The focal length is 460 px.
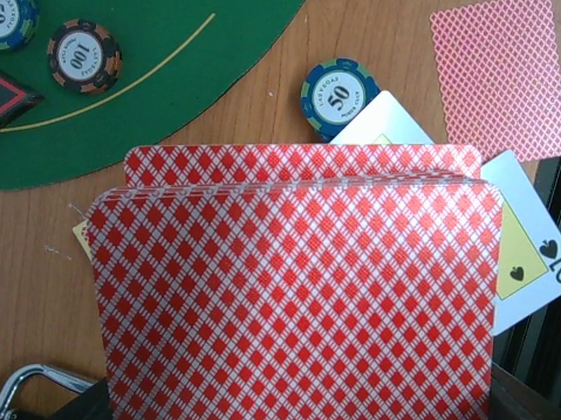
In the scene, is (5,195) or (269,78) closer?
(269,78)

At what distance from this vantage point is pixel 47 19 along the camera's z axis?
278 millimetres

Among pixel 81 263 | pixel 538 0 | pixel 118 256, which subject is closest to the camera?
pixel 118 256

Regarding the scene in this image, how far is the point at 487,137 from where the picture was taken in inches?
9.68

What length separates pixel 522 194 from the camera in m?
0.243

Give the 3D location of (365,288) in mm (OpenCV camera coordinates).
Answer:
(13, 12, 71)

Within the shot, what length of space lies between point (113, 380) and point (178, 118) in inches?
8.53

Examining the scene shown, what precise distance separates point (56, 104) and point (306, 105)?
15.3 cm

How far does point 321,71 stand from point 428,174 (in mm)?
174

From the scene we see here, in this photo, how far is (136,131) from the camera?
10.87 inches

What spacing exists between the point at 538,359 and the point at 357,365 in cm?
24.9

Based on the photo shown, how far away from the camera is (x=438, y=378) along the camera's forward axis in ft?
0.244

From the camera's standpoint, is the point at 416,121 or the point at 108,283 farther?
the point at 416,121

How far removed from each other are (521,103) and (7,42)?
0.291m

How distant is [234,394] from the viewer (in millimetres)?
74

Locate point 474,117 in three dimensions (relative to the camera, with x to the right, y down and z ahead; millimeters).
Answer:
(107, -51, 246)

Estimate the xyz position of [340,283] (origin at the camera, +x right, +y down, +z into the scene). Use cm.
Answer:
(0.9, 1.2, 7.1)

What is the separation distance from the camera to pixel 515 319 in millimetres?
252

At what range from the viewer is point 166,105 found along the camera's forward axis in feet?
0.892

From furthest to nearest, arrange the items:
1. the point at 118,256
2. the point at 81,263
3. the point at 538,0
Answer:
the point at 81,263 → the point at 538,0 → the point at 118,256

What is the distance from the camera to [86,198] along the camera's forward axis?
0.941 feet

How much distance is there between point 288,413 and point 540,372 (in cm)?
25.4

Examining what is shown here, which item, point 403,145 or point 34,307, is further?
point 34,307
